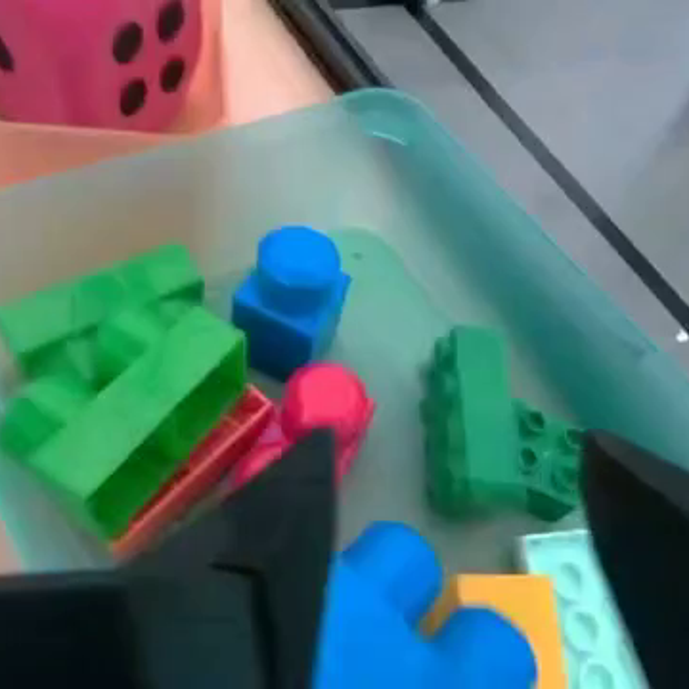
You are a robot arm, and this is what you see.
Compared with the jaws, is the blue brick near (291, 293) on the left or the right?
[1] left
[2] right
1
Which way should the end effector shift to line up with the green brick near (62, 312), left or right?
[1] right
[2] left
2
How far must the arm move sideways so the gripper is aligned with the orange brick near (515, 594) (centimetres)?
2.0 centimetres to the right
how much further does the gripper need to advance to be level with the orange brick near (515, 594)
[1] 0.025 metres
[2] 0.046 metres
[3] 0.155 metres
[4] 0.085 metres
2
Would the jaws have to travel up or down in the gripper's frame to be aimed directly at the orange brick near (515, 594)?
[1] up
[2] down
2
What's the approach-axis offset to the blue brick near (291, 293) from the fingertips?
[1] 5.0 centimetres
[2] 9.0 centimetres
2
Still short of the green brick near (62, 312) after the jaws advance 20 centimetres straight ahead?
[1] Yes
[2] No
2
